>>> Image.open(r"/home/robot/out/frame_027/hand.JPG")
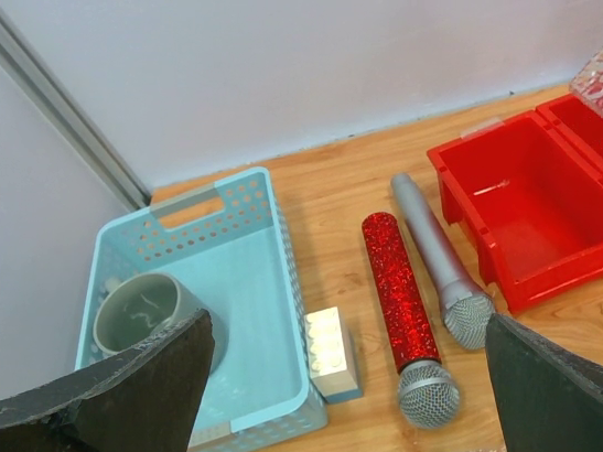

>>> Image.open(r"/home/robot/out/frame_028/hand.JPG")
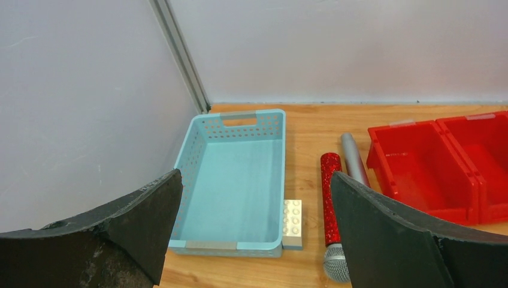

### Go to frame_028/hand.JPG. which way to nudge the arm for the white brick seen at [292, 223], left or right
right

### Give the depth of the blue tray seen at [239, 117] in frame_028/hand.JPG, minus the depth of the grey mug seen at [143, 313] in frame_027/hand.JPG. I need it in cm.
8.7

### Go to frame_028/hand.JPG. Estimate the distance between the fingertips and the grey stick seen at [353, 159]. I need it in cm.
39.7

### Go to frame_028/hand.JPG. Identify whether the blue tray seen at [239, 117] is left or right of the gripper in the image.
left

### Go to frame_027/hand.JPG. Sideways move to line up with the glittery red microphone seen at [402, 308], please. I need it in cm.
4.4 right

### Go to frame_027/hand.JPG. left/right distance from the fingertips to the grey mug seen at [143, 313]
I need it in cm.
21.2 left

